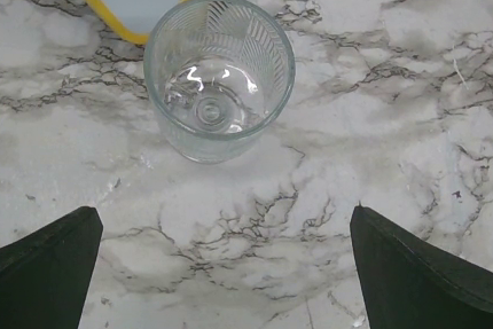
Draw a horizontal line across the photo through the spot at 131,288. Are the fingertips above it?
Yes.

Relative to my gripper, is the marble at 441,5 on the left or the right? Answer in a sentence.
To reach the marble at 441,5, the hand has to go right.

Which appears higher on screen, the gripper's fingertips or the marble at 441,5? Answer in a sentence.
In the image, the marble at 441,5 appears higher than the gripper's fingertips.

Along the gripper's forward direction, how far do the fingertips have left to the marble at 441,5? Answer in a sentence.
Depth-wise, along the approach, the marble at 441,5 lies in front of the fingers by 23.6 centimeters.

